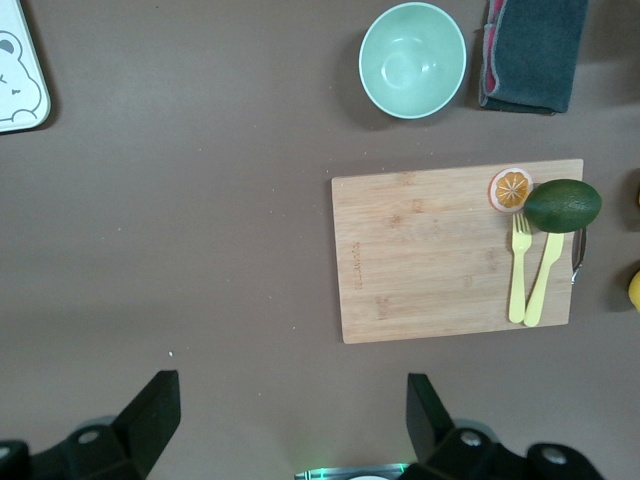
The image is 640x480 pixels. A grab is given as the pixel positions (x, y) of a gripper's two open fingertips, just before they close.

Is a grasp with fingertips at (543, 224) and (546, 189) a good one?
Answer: No

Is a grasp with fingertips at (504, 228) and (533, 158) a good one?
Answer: No

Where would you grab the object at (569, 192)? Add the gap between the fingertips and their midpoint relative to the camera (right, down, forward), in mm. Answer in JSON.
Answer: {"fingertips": [[543, 239], [573, 170]], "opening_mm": 90, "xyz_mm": [294, -45, 478]}

